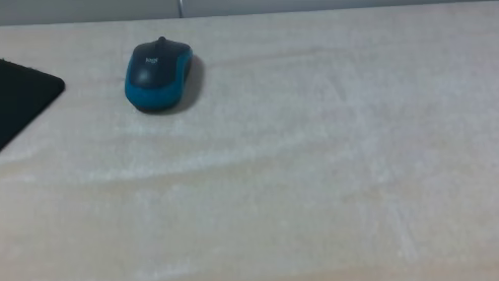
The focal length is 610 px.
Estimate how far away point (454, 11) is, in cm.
63.3
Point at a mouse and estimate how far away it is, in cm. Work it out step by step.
Pixel: (156, 73)
Edge pixels: (128, 67), (185, 83)
Size in pixels = √((185 − 128)² + (83 − 67)²) = 59 px
Physical size ≈ 5.3 cm
Distance = focal length × physical size / size in pixels = 610 × 5.3 / 59 = 54.8 cm
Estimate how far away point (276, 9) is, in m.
0.669
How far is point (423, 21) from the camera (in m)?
0.627
